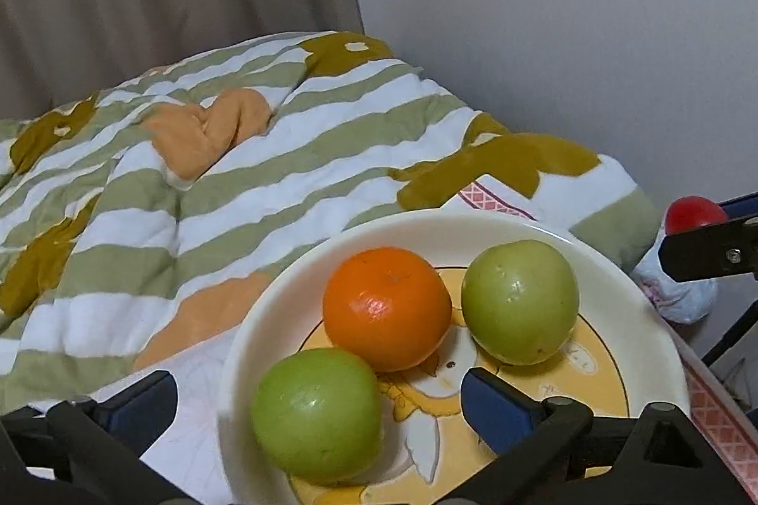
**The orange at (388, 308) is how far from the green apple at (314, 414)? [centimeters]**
The distance is about 5.7 centimeters.

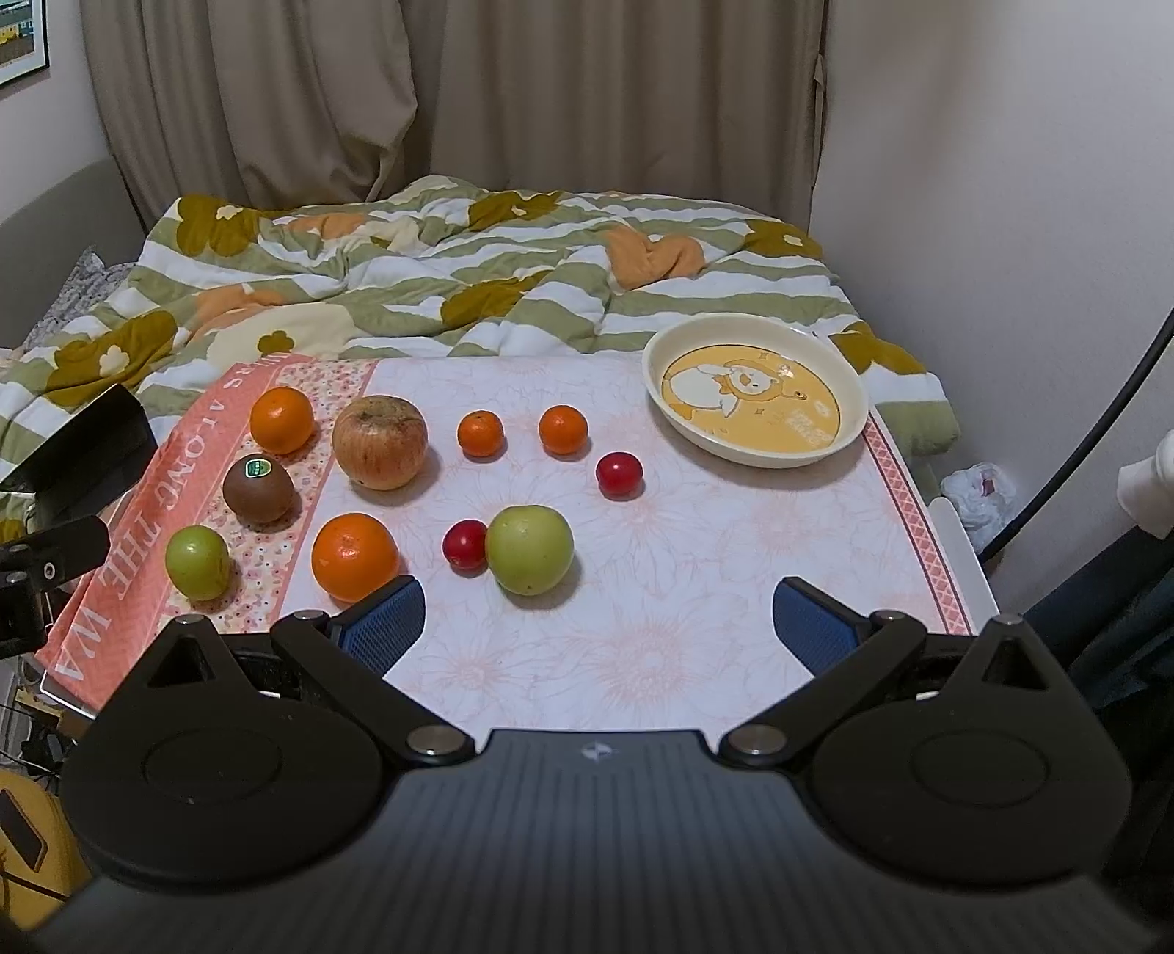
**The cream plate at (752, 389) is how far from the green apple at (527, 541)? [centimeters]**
The distance is about 27.0 centimeters.

